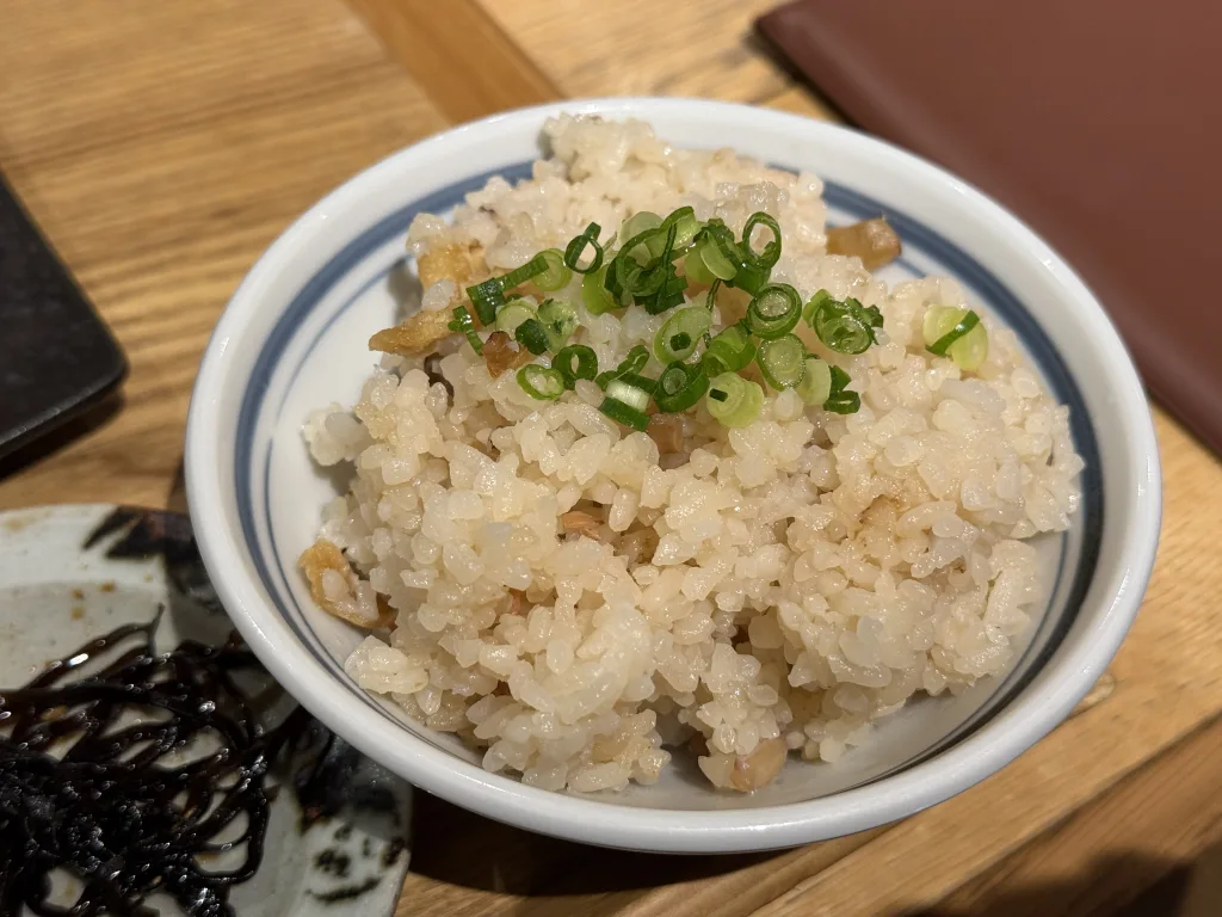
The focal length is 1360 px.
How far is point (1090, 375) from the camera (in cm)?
18.5
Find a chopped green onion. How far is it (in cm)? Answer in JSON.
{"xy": [844, 322], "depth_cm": 17.4}
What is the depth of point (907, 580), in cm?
16.8
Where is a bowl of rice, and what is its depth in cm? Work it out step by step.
Location: (670, 473)
Opposite edges: (193, 429), (1154, 524)
Span in pixels = √((1154 - 193)² + (524 - 429)²) = 966 px
Physical span ≈ 12.2 cm
Depth = focal length × physical span / span in pixels = 1360 × 12.2 / 966 = 17.2 cm
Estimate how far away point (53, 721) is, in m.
0.193
